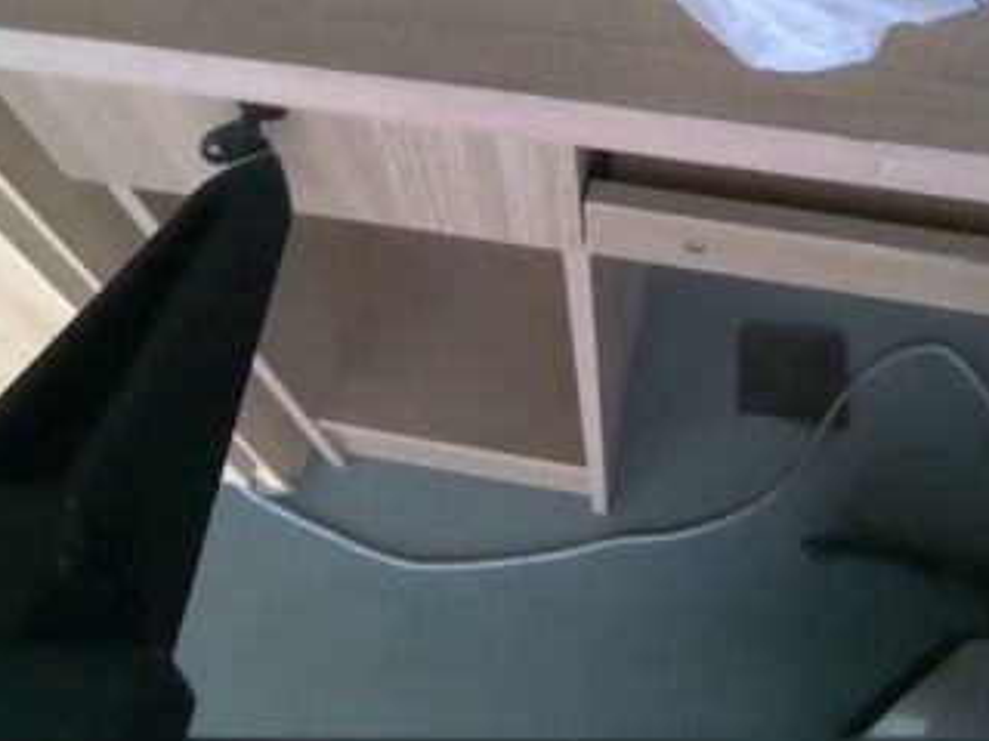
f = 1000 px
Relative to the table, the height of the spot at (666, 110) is 0.0 inches.
